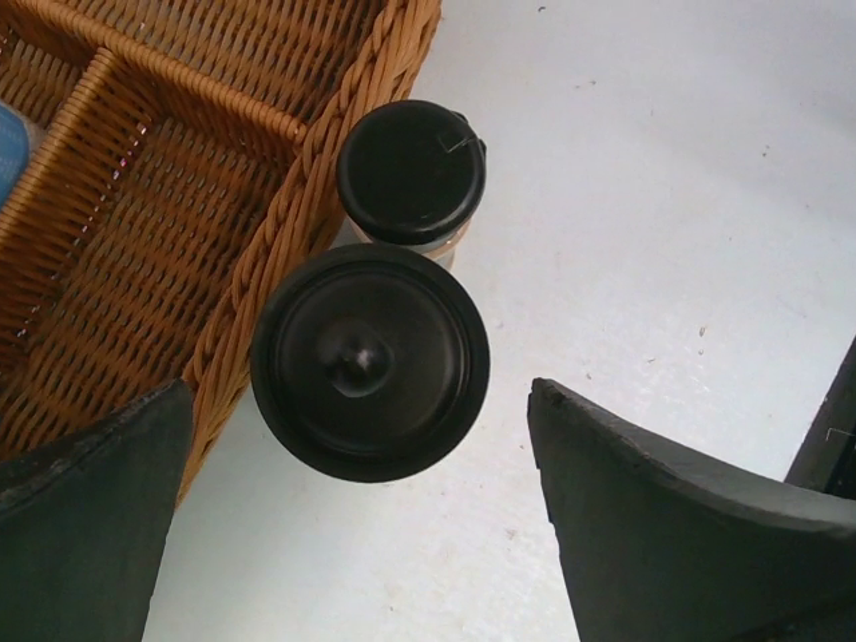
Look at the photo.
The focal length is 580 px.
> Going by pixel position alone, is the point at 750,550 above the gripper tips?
no
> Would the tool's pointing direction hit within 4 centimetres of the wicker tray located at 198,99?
no
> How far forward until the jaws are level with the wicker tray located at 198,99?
122 millimetres
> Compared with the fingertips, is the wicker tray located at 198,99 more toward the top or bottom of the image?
top
